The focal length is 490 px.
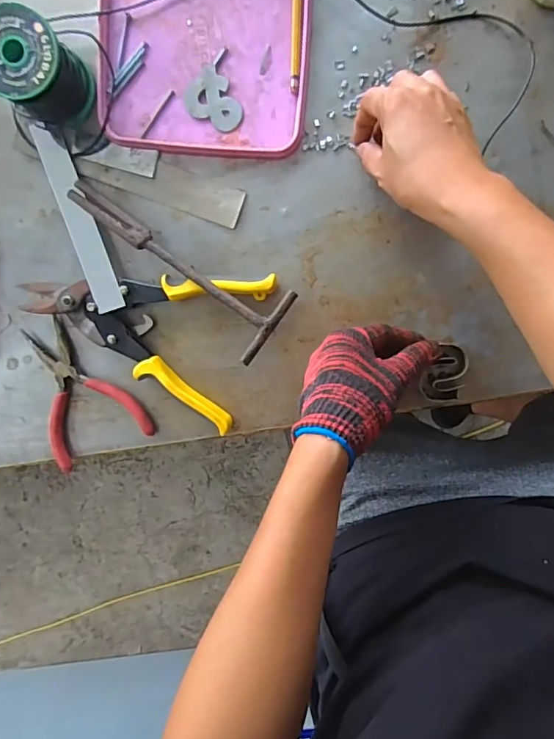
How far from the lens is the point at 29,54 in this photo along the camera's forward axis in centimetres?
41.6

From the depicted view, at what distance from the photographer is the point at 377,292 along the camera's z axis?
467mm

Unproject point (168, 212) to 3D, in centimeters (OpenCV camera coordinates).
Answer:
(-10.1, -14.9, 48.2)

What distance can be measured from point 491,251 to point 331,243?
17.2 centimetres

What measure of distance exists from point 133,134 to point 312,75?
0.570 feet

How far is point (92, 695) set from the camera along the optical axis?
64.36 inches

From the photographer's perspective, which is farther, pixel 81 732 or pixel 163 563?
pixel 81 732

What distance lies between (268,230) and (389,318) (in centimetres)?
14.3

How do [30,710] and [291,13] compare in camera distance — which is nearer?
[291,13]

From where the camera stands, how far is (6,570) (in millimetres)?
1379

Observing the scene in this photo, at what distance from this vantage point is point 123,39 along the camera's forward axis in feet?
1.522

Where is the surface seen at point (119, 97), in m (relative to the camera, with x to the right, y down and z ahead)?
(-0.142, -0.249, 0.470)

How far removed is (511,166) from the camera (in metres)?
0.440

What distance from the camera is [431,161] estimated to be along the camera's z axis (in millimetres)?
351

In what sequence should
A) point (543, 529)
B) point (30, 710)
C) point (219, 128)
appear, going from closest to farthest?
point (543, 529) → point (219, 128) → point (30, 710)

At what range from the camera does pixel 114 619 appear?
1.372m

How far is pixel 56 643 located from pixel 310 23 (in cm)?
158.5

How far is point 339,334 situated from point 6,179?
0.356 metres

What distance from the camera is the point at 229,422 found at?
48.1 centimetres

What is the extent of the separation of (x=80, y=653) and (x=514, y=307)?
5.016ft

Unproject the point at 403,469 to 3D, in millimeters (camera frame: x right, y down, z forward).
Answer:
(137, 107, 511)

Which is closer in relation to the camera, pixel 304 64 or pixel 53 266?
pixel 304 64

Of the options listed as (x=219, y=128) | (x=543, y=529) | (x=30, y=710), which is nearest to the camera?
(x=543, y=529)
